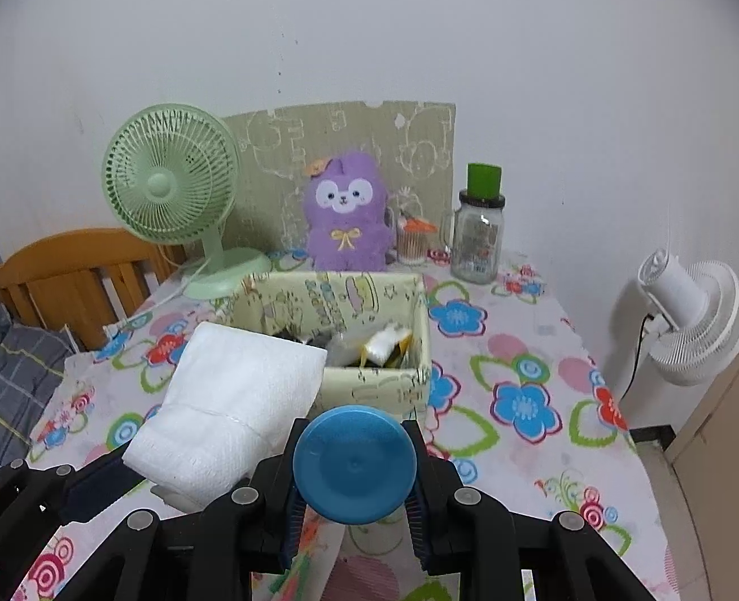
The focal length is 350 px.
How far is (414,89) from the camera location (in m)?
0.523

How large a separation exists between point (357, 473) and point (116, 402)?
16.62 inches

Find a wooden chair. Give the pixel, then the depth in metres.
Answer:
[70, 278], 0.696 metres

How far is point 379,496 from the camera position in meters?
0.065

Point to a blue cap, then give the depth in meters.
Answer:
[355,467], 0.068 meters

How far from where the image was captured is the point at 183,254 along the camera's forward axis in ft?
2.283

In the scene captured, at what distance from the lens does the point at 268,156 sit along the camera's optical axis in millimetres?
599

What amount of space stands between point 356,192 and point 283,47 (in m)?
0.313

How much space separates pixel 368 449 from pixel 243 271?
1.803 feet

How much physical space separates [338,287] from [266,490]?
30.8cm

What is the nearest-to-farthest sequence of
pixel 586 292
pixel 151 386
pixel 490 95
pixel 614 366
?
pixel 151 386 → pixel 490 95 → pixel 586 292 → pixel 614 366

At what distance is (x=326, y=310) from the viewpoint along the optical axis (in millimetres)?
389

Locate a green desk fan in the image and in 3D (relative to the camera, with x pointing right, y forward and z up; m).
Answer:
(169, 193), at (-0.268, 0.403, 0.154)

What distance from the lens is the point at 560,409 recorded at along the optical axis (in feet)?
1.056

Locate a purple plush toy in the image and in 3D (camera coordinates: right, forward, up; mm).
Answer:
(347, 216), at (-34, 536, 133)

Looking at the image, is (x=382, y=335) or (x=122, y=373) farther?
(x=122, y=373)

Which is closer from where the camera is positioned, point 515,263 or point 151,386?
point 151,386

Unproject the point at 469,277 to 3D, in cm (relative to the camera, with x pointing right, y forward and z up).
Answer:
(16.2, 54.6, 4.0)

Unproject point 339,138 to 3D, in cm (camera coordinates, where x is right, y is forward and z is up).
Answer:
(-5.1, 57.8, 29.4)

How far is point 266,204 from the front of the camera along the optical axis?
647 mm

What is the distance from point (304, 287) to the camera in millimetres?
378

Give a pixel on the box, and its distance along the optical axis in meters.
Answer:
(398, 379), 0.240 meters

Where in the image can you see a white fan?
[694, 317]
